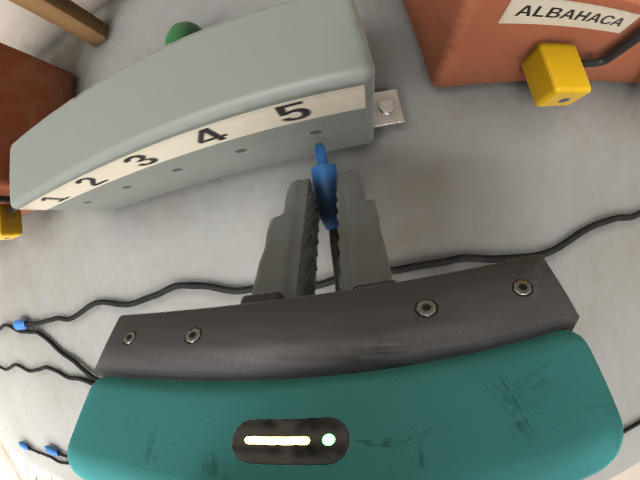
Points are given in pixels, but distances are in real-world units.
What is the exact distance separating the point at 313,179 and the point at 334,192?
0.039 ft

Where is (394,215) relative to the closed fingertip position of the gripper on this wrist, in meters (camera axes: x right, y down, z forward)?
(0.043, 0.007, 0.046)

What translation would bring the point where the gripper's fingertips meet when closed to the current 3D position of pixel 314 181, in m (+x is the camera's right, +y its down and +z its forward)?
(-0.006, -0.005, -0.003)

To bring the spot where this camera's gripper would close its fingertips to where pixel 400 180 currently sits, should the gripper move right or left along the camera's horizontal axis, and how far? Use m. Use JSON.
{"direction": "right", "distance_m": 0.047}

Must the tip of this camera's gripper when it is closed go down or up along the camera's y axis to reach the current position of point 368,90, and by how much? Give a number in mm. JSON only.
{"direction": "up", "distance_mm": 34}

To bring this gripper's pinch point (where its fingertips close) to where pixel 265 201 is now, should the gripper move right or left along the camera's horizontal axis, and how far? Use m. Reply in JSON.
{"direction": "left", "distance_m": 0.040}

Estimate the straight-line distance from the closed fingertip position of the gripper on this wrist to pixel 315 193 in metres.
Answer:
0.006

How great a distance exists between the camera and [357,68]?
99 mm

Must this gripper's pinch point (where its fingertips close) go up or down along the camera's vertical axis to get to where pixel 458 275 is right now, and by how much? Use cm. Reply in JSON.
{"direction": "down", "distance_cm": 3.0}

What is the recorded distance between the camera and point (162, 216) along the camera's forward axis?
0.730 ft

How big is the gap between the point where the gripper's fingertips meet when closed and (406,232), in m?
0.070

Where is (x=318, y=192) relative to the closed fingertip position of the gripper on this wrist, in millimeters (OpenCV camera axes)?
(-4, 0, -4)

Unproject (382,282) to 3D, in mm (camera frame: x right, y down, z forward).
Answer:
(16, 11, 82)

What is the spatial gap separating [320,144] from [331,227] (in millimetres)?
40

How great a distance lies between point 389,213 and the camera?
197 mm

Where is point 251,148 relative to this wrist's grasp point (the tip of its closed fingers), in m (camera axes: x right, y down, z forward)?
(-0.039, -0.025, 0.008)

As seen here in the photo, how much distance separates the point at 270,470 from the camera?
1.55 inches

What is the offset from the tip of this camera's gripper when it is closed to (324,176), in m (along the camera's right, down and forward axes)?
(-0.002, -0.007, -0.006)

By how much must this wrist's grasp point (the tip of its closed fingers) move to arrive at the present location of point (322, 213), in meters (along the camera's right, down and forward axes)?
(-0.002, 0.010, -0.004)
